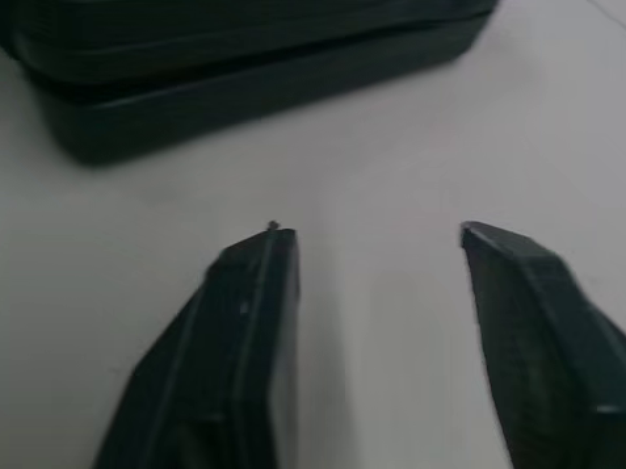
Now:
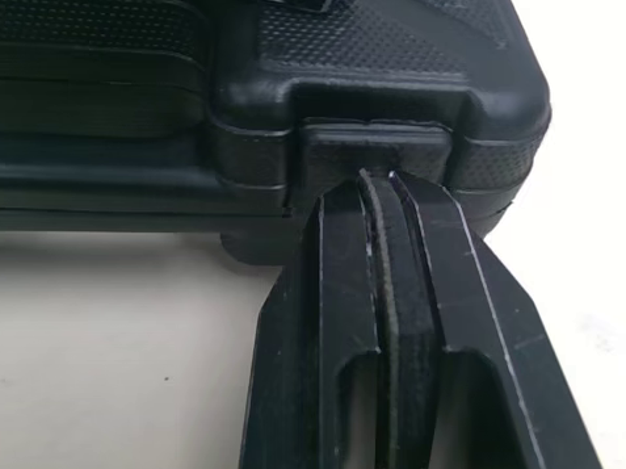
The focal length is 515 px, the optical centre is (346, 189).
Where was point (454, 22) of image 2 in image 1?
moved
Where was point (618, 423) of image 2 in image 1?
hidden
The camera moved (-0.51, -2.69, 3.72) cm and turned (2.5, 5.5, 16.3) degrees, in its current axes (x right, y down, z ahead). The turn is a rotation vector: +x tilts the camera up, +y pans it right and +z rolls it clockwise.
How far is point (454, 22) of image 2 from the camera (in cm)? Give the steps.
Match in image 1: it moved, so can't triangulate
Depth by eye ≈ 9.8 cm
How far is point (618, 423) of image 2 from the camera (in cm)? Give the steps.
Match in image 1: hidden, so can't triangulate
Depth by eye ≈ 11.1 cm
